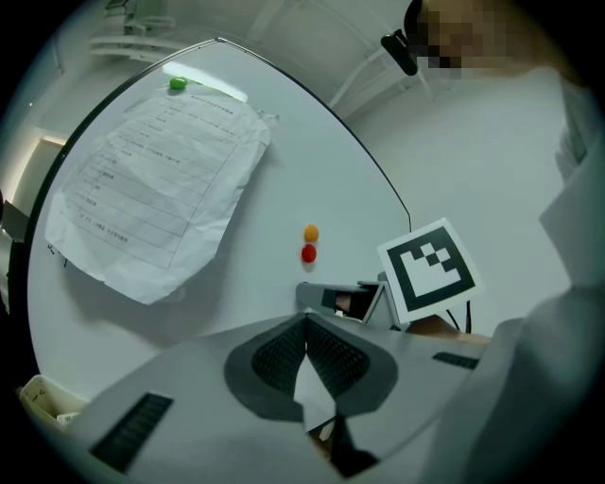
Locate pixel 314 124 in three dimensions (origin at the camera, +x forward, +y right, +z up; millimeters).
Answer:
(291, 27, 289)

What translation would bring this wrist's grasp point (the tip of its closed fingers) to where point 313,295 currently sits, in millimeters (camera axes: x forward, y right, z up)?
(57, 4, -11)

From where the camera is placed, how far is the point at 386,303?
96 millimetres

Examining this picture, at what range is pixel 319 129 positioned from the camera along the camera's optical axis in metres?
0.298

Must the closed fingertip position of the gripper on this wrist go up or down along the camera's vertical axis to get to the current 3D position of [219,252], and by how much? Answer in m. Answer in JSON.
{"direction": "up", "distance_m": 0.041}

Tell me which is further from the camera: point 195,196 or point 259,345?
point 195,196

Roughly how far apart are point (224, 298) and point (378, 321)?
15.9 centimetres

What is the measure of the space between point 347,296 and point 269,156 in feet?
0.742

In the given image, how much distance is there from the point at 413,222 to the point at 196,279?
109.5 cm

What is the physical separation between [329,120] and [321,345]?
50.3cm

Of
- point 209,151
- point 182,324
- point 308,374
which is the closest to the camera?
point 182,324

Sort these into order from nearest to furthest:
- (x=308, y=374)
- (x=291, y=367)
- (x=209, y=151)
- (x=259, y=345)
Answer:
(x=259, y=345) → (x=291, y=367) → (x=209, y=151) → (x=308, y=374)

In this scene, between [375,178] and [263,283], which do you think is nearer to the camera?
[263,283]

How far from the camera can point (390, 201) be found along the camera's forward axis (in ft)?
1.851

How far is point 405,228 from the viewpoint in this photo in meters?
0.680

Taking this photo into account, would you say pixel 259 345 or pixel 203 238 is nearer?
pixel 259 345

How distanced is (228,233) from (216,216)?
3.2 cm

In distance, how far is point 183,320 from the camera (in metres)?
0.115

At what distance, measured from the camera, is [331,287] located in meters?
0.144

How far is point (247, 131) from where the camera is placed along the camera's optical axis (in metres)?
0.169

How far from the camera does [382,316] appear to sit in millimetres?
96

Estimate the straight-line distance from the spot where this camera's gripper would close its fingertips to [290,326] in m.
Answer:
0.030

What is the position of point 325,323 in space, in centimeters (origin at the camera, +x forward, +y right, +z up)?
(8.9, 1.5, -5.6)

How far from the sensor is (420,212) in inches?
30.88

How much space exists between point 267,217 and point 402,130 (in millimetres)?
1699

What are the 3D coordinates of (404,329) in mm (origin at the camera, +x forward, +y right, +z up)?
(87, 79, -68)

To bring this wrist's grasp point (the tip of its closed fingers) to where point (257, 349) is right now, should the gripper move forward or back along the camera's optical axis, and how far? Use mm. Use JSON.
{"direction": "back", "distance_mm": 53}
